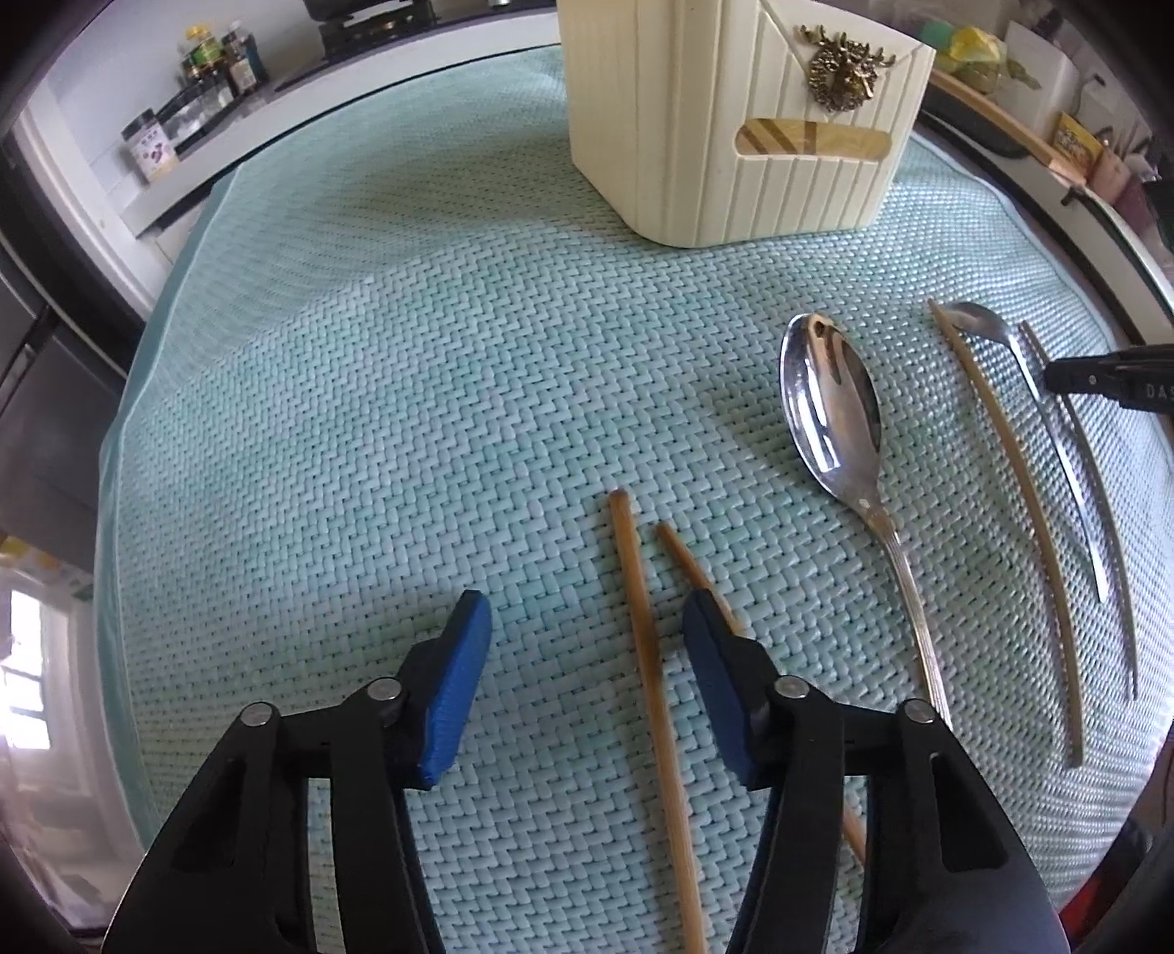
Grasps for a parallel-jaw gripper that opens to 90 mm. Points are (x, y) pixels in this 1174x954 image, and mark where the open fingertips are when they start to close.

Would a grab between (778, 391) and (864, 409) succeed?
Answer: No

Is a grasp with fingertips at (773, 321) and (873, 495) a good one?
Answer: No

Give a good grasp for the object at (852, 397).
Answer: [[737, 403], [897, 429]]

